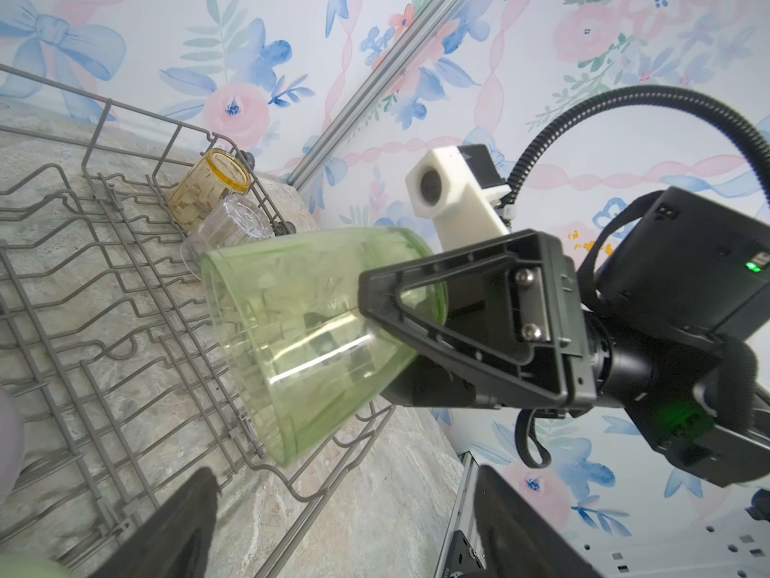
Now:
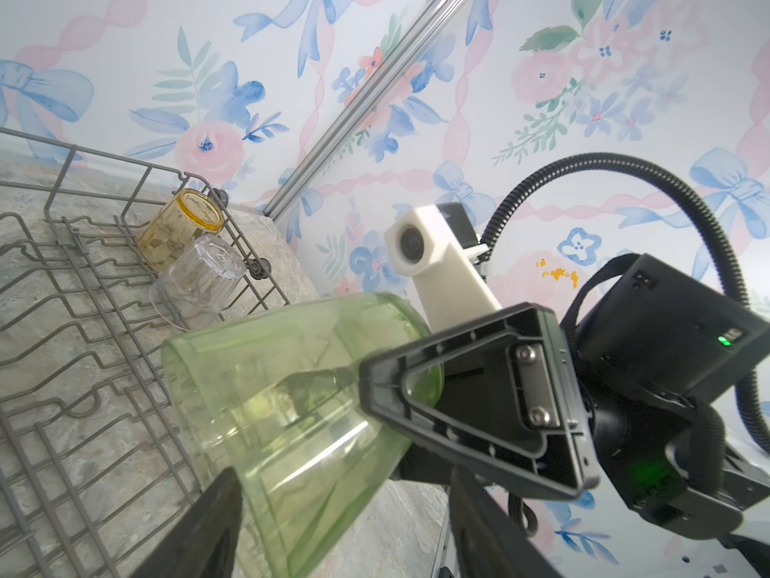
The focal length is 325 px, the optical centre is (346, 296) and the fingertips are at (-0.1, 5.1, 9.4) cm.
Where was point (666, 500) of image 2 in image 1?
[692, 439]
